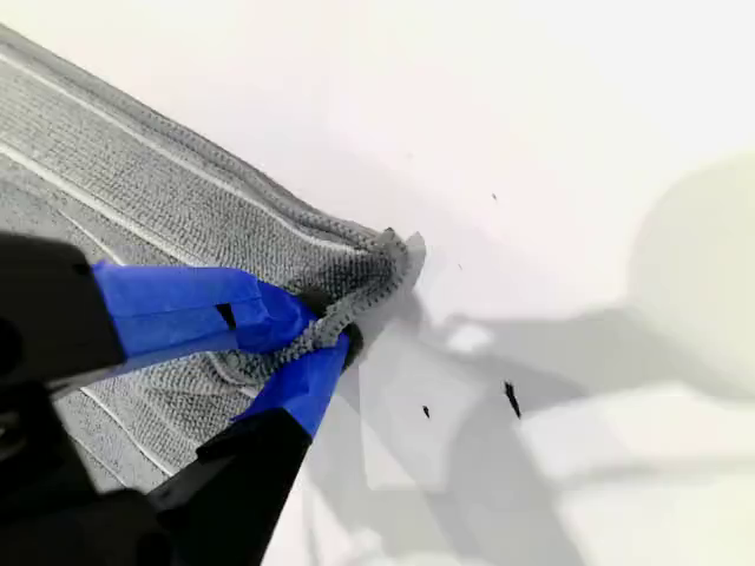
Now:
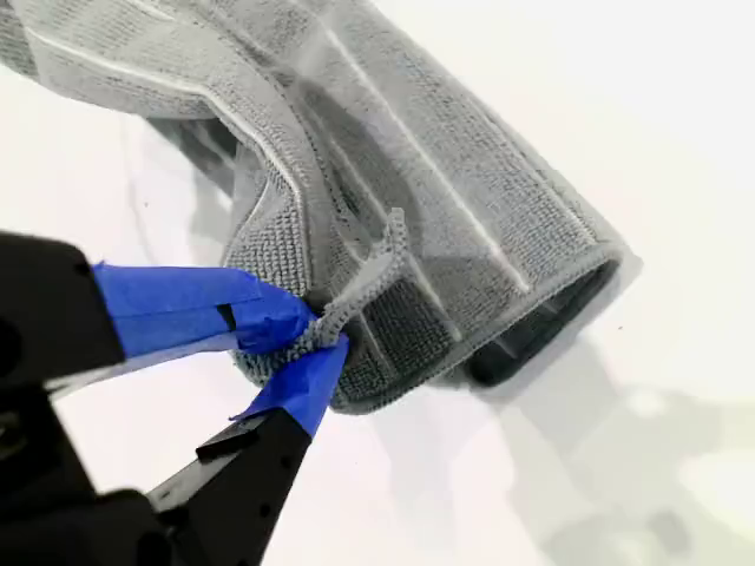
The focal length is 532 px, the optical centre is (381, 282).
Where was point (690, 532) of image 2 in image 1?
out of view
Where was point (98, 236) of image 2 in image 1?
out of view
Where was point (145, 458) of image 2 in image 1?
out of view
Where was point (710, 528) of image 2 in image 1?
out of view
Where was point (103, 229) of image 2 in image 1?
out of view
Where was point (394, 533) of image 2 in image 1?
out of view
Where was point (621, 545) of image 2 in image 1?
out of view
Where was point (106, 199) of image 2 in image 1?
out of view
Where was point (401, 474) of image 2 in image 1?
out of view
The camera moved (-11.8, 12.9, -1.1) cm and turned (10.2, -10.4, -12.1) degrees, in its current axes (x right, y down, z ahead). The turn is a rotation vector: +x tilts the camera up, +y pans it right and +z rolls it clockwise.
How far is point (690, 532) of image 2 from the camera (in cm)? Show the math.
In image 1: out of view, so can't triangulate
Depth by eye ≈ 18.2 cm
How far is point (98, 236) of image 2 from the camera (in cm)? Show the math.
In image 1: out of view, so can't triangulate
Depth by eye ≈ 36.4 cm
